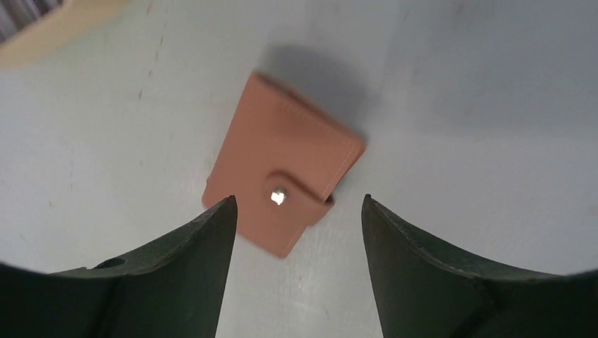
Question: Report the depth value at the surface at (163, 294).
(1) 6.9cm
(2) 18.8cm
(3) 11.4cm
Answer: (1)

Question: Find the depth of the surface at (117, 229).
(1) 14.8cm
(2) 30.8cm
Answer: (2)

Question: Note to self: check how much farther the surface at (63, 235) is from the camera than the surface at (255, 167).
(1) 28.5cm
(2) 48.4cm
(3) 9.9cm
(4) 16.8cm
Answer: (4)

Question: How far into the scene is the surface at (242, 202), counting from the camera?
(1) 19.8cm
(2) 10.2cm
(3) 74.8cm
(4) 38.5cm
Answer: (1)

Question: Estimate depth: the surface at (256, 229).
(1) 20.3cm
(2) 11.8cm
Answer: (1)

